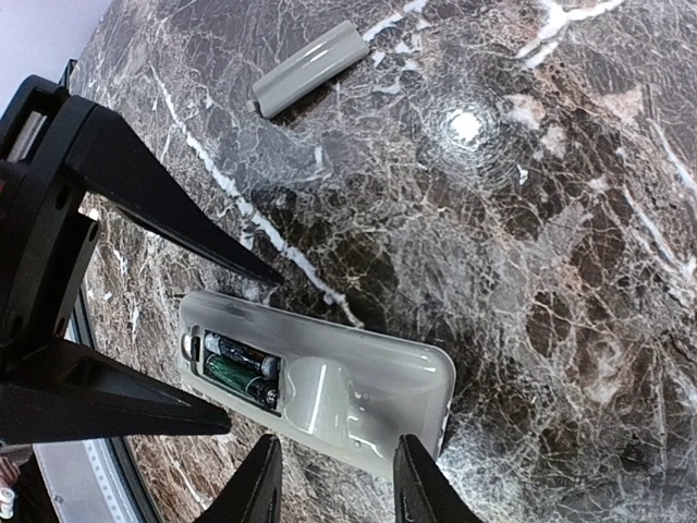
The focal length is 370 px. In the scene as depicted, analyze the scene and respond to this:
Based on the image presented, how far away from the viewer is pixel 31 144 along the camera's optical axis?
0.245 feet

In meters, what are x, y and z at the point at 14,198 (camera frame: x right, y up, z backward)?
(-0.082, 0.016, -0.069)

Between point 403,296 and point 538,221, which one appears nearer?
point 538,221

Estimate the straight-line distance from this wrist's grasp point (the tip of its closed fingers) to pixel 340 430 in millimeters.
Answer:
16

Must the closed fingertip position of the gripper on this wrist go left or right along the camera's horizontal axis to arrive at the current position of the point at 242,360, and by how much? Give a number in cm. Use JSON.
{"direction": "left", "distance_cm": 3.8}

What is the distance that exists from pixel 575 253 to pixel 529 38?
7.7 centimetres

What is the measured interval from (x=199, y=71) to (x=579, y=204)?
219 mm

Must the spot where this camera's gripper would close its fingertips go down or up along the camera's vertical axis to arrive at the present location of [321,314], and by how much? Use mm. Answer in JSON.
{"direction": "up", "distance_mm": 31}

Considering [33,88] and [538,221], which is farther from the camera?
[538,221]

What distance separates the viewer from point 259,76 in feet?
0.569

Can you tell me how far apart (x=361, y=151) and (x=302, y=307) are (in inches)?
2.63

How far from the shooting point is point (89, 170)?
0.078 metres

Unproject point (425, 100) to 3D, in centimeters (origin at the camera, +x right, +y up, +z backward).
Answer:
(3.2, 5.9, -12.6)

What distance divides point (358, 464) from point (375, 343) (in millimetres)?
41

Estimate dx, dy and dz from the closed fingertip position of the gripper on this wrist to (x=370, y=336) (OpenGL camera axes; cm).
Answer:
(1.0, 2.9, -2.1)

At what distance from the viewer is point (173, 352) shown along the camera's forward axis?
204 mm

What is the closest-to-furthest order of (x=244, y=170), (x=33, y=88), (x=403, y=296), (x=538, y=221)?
(x=33, y=88) < (x=538, y=221) < (x=403, y=296) < (x=244, y=170)

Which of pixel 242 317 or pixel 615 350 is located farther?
pixel 242 317

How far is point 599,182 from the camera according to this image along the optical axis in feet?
0.309

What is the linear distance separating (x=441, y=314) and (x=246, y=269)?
0.214ft

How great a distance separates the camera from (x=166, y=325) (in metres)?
0.208

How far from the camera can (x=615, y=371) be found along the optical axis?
8.9 cm

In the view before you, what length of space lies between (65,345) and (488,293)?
15.6cm

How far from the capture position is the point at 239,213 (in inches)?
6.90

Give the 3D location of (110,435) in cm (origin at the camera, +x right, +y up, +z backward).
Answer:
(-6.6, -5.0, -8.7)

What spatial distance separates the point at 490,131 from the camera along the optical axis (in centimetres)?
11.3

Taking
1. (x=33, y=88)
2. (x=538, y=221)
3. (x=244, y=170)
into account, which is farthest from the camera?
(x=244, y=170)
